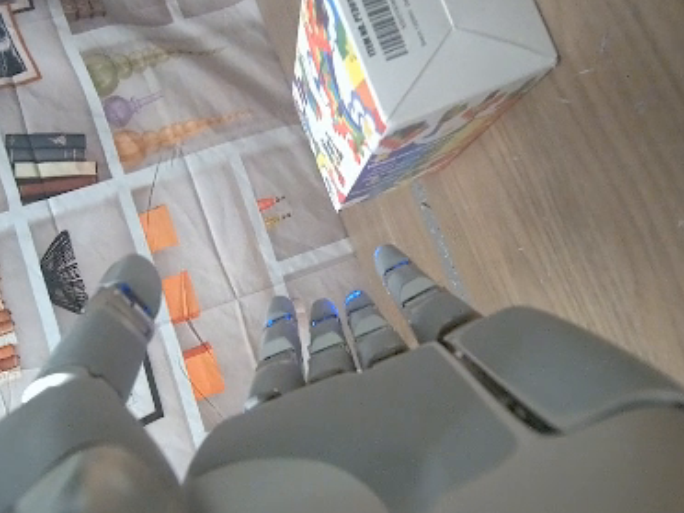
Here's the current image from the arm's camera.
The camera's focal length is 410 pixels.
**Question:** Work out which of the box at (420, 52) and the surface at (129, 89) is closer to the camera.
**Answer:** the box at (420, 52)

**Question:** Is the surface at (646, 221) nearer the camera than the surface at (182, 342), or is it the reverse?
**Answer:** the surface at (646, 221)

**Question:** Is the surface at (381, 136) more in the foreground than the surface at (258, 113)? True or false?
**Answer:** true

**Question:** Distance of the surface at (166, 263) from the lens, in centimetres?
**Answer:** 55.1 cm

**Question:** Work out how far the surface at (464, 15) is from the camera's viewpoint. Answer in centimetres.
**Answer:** 18.4 cm

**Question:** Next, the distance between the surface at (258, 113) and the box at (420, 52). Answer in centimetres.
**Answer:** 48.5 cm

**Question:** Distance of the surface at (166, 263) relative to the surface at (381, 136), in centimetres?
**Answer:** 45.6 cm

